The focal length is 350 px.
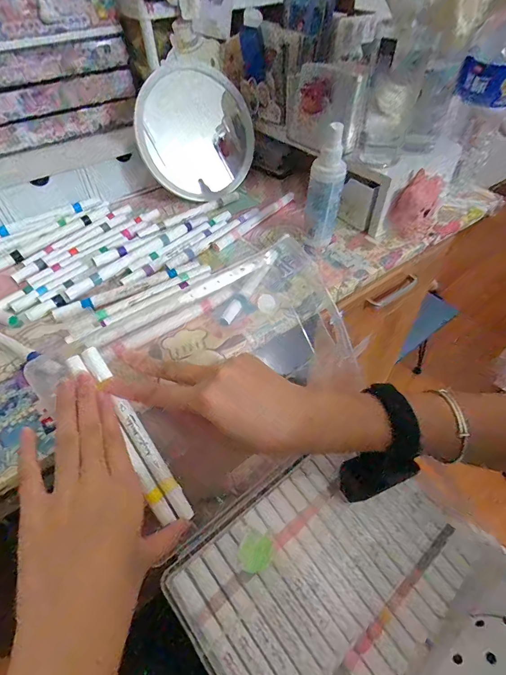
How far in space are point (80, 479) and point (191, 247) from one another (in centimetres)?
29.2

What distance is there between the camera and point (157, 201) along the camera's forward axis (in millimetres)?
536

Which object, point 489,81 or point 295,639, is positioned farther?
point 489,81

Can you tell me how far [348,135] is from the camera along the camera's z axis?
17.45 inches

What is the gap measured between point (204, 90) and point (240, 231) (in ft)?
0.705

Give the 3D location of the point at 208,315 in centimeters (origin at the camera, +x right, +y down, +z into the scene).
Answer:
(-4.6, -2.3, 36.7)

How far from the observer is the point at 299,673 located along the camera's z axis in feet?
0.875

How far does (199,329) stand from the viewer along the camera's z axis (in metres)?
0.358

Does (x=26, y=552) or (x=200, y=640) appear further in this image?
(x=200, y=640)

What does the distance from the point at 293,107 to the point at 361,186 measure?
5.85 inches

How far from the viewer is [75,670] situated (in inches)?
7.24

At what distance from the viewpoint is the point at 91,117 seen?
49.5 centimetres

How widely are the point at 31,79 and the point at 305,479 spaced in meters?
0.569

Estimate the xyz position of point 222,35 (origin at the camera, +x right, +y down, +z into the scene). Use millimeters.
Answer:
(-42, -416, 487)

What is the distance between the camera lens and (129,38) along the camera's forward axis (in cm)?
47.2

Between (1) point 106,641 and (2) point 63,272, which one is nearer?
(1) point 106,641

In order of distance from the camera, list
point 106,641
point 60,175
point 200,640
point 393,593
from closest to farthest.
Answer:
point 106,641, point 200,640, point 393,593, point 60,175

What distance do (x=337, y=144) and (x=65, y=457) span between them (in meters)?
0.374

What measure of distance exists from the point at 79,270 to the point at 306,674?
1.428 feet

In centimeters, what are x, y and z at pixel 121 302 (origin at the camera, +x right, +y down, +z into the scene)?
(-13.9, -3.7, 37.4)

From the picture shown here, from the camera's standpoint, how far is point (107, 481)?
23.5cm

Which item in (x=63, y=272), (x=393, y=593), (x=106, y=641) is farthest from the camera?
(x=63, y=272)

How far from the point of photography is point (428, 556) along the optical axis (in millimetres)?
324
